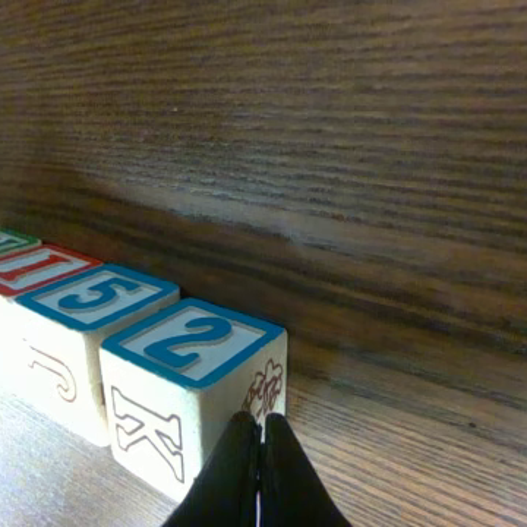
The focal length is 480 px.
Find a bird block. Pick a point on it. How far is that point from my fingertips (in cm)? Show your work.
Where the fingertips would meet: at (255, 436), depth ≈ 9.5 cm
Bird block: at (193, 365), depth ≈ 9.0 cm
Forward = object depth - fingertip depth = 9.0 - 9.5 = -0.5 cm
Right of the fingertips ≈ -1.2 cm
Down from the fingertips ≈ -1.5 cm
Straight-line distance = √(forward² + right² + down²) = √((-0.5)² + (-1.2)² + (-1.5)²) = 2.0 cm
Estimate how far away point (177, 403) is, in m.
0.09
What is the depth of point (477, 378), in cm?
8.5
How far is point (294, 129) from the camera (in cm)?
9.1
